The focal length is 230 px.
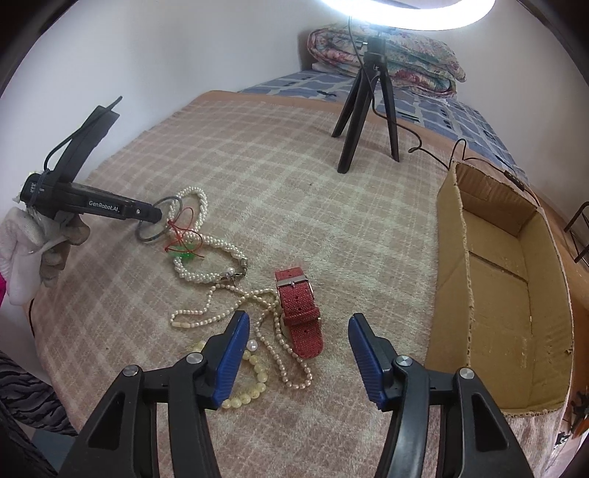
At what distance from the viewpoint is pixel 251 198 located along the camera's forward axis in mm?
252

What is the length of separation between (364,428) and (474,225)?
262 millimetres

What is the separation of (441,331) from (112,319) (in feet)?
0.97

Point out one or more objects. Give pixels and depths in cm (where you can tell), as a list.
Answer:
- cream bead bracelet [252,386]
- red watch [299,307]: 12.6 cm
- bangle [149,235]
- ring-light tripod [363,107]
- empty cardboard box [512,287]

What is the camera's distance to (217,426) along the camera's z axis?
0.405ft

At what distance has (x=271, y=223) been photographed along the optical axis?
0.752ft

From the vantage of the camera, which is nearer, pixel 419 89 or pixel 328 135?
pixel 328 135

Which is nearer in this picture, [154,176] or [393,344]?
[393,344]

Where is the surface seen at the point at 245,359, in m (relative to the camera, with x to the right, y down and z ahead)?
(-0.038, 0.077, 0.153)

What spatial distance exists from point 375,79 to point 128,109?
529 mm

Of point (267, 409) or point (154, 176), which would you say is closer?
point (267, 409)

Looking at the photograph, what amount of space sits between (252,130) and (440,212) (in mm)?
334

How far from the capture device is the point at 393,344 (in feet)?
0.52

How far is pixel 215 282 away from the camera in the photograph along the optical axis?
0.618ft

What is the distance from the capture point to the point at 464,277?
0.12 meters

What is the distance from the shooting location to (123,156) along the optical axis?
1.132 feet

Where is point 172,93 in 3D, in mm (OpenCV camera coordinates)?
(-333, -438, 423)

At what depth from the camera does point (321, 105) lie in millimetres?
441
